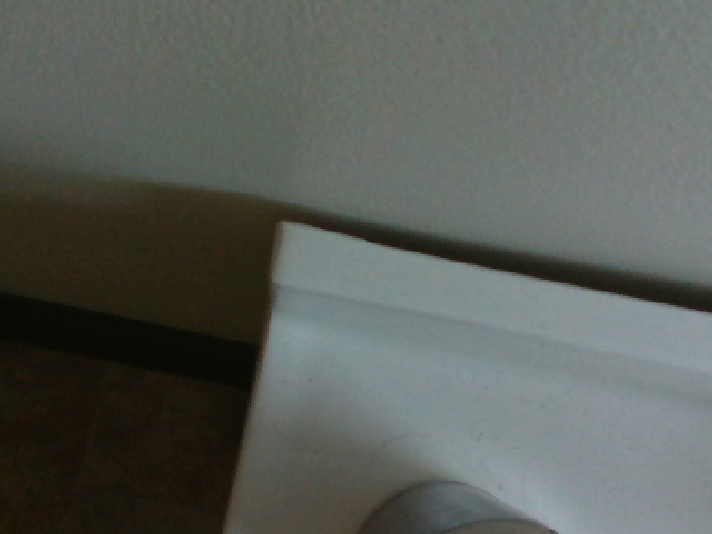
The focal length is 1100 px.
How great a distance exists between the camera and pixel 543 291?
0.933ft

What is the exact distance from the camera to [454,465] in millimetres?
342

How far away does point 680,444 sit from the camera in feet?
1.136

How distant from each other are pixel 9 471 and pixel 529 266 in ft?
3.125

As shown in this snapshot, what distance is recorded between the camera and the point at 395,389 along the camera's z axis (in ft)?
1.119

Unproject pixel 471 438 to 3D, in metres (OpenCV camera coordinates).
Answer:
(0.036, 0.053, 0.343)

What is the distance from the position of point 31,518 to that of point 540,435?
91.9 cm

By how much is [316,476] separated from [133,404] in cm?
85.4

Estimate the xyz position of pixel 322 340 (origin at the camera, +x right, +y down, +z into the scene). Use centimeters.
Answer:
(-1.0, 2.3, 33.9)

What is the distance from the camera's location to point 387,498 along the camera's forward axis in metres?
0.340

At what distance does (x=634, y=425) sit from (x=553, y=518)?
0.126ft

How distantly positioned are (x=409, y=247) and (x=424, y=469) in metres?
0.071

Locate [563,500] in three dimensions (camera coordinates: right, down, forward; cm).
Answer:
(6.5, 7.3, 34.5)

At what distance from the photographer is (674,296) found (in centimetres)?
32.2

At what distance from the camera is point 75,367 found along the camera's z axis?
1.162 m

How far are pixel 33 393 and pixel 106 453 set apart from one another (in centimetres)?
10.0

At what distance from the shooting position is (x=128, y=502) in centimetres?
114.9

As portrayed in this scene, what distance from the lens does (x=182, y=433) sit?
3.798 feet
